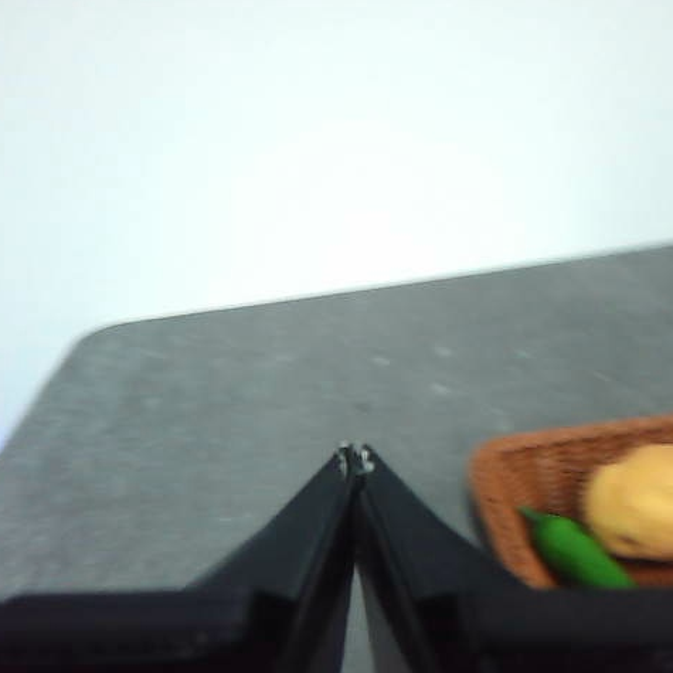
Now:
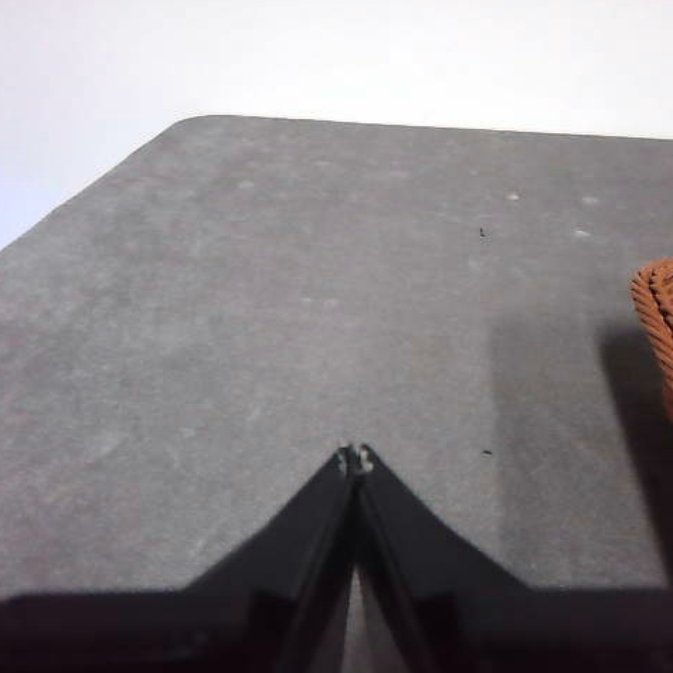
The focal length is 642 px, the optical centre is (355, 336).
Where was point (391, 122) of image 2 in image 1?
[269, 301]
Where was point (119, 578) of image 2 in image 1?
out of view
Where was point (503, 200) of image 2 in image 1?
[374, 369]
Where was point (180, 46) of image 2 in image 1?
[66, 277]
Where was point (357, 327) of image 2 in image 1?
hidden
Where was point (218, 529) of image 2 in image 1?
out of view
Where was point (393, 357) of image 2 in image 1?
hidden
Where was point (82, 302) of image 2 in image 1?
[23, 574]
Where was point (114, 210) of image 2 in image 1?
[33, 461]
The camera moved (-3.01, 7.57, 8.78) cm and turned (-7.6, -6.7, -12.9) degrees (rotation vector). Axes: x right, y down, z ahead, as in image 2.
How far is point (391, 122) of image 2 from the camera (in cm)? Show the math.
Same point in image 1: (269, 301)
Lens distortion: small
With the camera's turn undone = (269, 301) rotated by (7.6, 6.7, 12.9) degrees = (363, 206)
Parallax in y = 206 - 122 = 84 px
Pixels from centre = 206 - 336 = -130 px
Depth = (focal length × move down - pixels from centre × move ahead) / parallax = (642 × 7.57 - (-130) × 8.78) / 84 = (4859.94 - (-1141.4)) / 84 = 6001.34 / 84 = 71.4 cm
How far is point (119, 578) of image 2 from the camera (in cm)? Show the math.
Same point in image 1: out of view, so can't triangulate
Depth ≈ 24.2 cm
